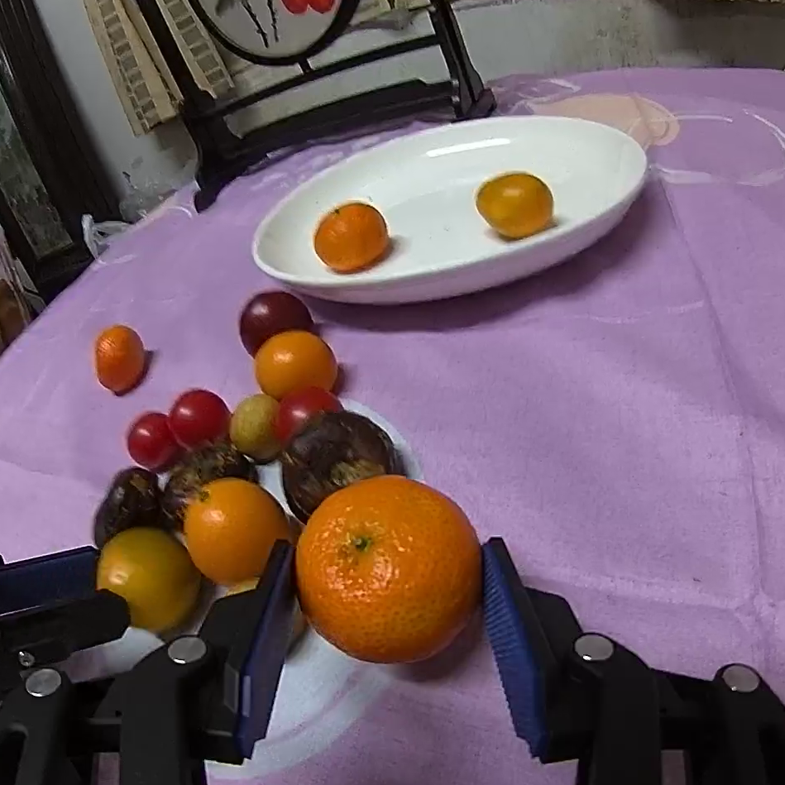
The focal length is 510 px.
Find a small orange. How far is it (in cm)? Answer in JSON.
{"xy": [351, 240], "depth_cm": 27.2}
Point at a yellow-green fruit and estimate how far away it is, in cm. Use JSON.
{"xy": [149, 568], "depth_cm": 16.1}
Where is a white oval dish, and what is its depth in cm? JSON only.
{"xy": [424, 179], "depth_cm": 36.5}
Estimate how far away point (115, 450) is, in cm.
26.4
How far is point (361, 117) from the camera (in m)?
0.49
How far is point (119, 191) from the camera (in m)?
1.42
